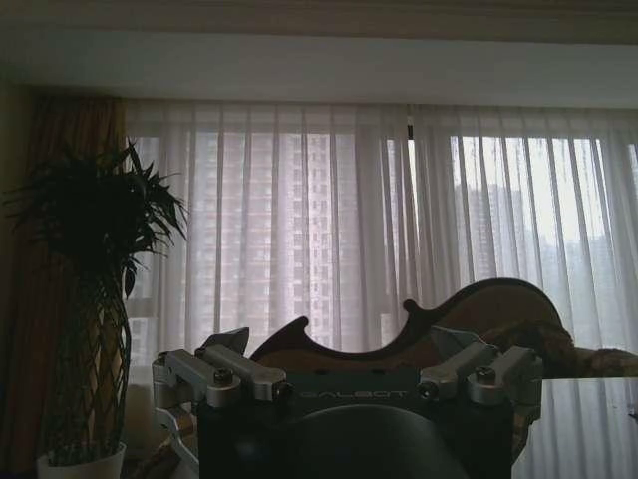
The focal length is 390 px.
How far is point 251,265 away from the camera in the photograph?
2.527 metres

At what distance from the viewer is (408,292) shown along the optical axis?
2.580 m

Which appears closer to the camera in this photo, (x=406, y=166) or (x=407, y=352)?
(x=407, y=352)

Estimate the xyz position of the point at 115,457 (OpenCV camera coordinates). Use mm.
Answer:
(-905, 942, 1705)

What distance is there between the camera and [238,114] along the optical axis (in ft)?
8.809

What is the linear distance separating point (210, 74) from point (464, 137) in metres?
1.761

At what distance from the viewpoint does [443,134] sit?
2802 mm

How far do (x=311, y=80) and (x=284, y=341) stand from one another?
1.506 meters

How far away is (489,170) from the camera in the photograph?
9.128 feet

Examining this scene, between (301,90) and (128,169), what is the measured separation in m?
1.185

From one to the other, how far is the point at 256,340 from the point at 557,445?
2113 millimetres

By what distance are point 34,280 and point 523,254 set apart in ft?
10.161

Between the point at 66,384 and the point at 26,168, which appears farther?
the point at 26,168

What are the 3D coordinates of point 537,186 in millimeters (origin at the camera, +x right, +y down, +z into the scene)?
(1534, -402, 2775)

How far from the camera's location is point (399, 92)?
2.483 meters

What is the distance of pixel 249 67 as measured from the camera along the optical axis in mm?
2162

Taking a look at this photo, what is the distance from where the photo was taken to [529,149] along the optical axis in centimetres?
282.1

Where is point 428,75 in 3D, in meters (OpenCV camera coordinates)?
(0.617, -0.968, 2.266)

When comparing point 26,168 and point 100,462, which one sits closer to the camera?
point 100,462

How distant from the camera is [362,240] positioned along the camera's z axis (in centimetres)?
260.9

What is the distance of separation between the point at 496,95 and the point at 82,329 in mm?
2690
